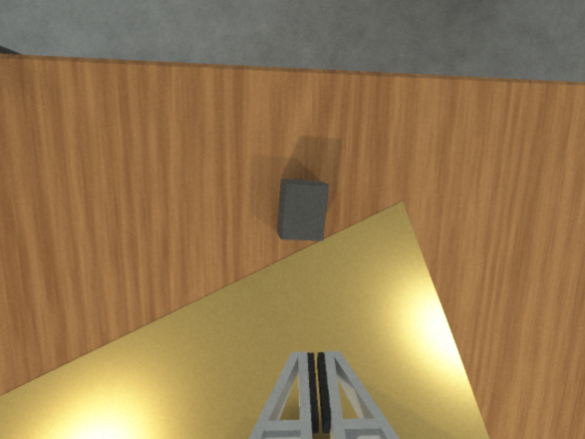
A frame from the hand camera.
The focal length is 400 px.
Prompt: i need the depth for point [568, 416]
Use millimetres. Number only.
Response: 238

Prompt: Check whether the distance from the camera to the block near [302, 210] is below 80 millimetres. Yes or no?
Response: no

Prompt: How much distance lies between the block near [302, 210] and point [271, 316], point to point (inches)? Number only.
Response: 2.2

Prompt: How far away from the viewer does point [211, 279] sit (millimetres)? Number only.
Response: 183

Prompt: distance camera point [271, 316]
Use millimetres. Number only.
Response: 192

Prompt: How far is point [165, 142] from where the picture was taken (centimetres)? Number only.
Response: 16.8

